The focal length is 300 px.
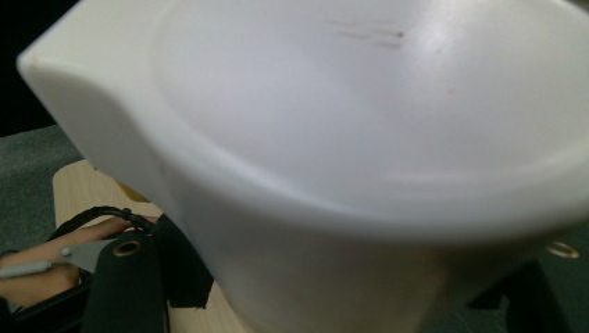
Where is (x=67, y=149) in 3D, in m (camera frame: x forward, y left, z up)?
(1.530, 1.157, 0.087)

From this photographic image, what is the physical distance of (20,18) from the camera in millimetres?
1060

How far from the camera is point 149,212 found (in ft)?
1.457

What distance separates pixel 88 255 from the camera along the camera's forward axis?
0.333 metres

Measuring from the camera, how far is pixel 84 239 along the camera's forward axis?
353mm

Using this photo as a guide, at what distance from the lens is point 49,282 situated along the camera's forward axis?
1.074 ft

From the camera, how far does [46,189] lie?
1.354 meters

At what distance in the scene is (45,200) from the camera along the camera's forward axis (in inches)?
51.81

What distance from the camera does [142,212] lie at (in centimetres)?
44.6

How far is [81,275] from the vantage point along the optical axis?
0.343m
